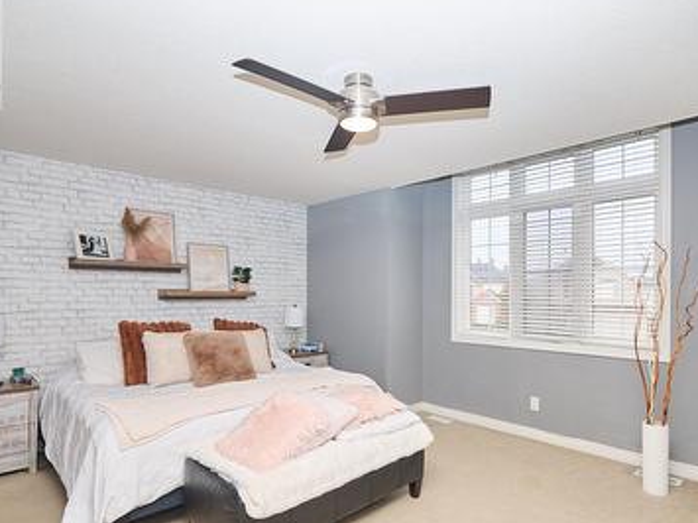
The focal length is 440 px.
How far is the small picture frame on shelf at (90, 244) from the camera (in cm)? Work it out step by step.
Edges: (74, 244), (110, 244)
Real span ≈ 31.0 cm
Apparent span = 110 - 74 = 36 px
Depth = focal length * real span / apparent span = 440 * 31.0 / 36 = 378.9 cm
